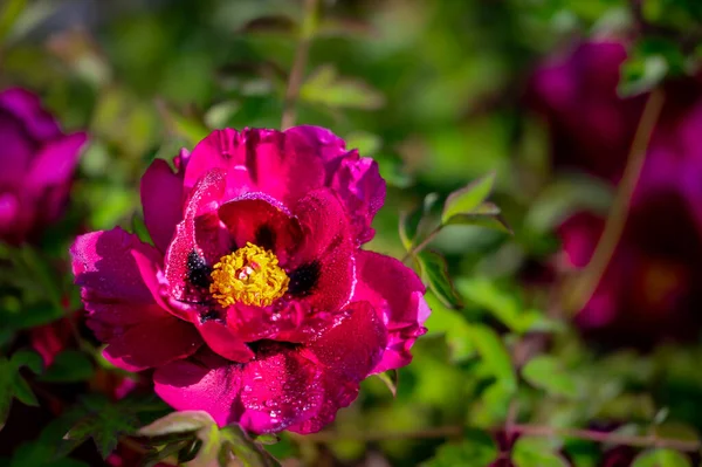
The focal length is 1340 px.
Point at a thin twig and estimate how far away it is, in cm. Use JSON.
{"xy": [617, 208], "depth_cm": 80.5}
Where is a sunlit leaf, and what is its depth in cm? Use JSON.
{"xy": [339, 90], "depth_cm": 69.1}
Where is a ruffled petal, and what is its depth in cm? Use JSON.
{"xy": [243, 387], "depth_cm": 54.9}
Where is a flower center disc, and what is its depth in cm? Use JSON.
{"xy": [248, 277], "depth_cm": 59.2}
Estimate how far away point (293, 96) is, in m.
0.696
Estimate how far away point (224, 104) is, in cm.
67.5
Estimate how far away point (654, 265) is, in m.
0.874
